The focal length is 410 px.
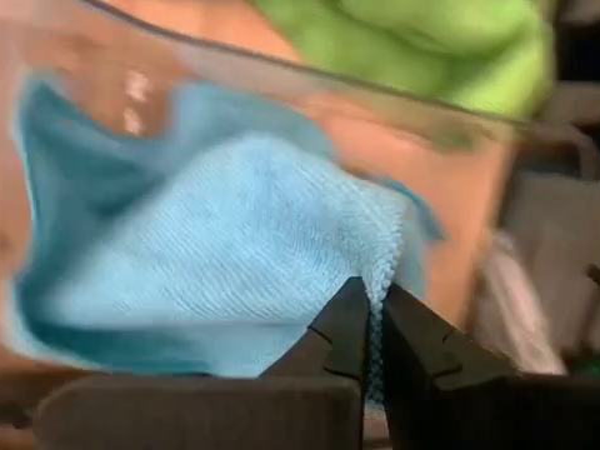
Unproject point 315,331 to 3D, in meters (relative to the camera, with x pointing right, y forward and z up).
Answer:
(0.003, 0.073, -0.019)

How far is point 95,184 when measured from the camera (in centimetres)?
21.4

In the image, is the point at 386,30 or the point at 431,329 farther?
the point at 386,30

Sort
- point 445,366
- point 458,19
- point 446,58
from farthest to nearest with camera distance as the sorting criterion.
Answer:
1. point 446,58
2. point 458,19
3. point 445,366

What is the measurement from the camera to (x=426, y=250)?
297 millimetres

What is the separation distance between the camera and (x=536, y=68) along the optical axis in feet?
0.681

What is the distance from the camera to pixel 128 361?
0.206 metres

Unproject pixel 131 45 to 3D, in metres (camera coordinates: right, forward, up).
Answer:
(-0.085, 0.214, 0.091)

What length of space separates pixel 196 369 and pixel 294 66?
0.570 feet

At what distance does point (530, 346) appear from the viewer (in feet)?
0.876

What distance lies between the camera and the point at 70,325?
8.01 inches

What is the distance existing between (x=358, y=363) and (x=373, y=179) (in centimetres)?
21.8

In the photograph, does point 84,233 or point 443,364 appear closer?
point 443,364

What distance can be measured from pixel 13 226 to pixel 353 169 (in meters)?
0.190

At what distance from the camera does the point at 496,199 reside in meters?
0.307

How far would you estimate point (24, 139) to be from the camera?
20.3 centimetres
